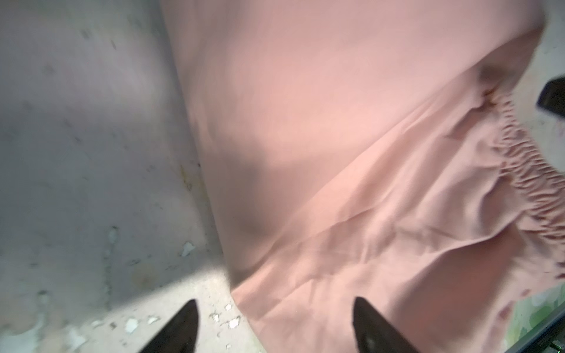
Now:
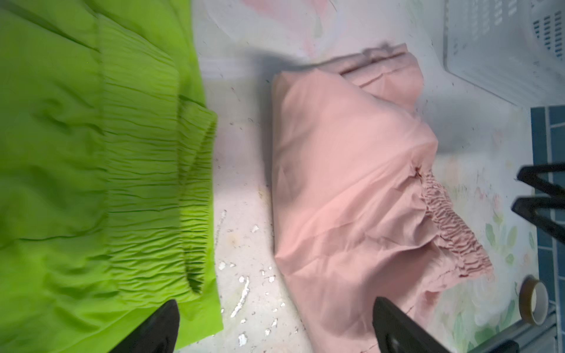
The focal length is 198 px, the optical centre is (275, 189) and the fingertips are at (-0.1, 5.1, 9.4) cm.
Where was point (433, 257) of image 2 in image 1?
[514, 255]
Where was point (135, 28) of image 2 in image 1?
out of view
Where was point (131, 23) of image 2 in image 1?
out of view
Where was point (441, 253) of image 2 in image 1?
[527, 242]
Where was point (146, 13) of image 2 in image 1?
out of view
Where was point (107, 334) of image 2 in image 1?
out of view
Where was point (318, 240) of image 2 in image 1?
[310, 247]
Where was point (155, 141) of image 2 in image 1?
out of view
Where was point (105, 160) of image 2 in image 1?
out of view
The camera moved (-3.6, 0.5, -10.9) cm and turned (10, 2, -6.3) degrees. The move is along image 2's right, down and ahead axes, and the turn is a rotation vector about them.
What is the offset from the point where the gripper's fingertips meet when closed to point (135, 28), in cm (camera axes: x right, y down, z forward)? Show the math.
Match in image 1: out of view, so can't triangulate
Depth ≈ 15.3 cm
Right of the camera ≈ -10.8 cm
Down from the camera ≈ -11.7 cm
From the fingertips = (right, down, depth) - fingertips = (-10.8, -11.7, 15.3) - (-0.1, 5.1, 9.4) = (-10.7, -16.8, 5.9) cm
If I closed now, would that point be between the fingertips? no
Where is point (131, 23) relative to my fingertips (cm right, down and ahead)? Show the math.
Match in image 1: out of view, so can't triangulate
Depth ≈ 15.2 cm
Right of the camera ≈ -11.0 cm
Down from the camera ≈ -12.0 cm
From the fingertips = (right, down, depth) - fingertips = (-11.0, -12.0, 15.2) - (-0.1, 5.1, 9.4) = (-10.9, -17.1, 5.8) cm
If I closed now, would that point be between the fingertips? no
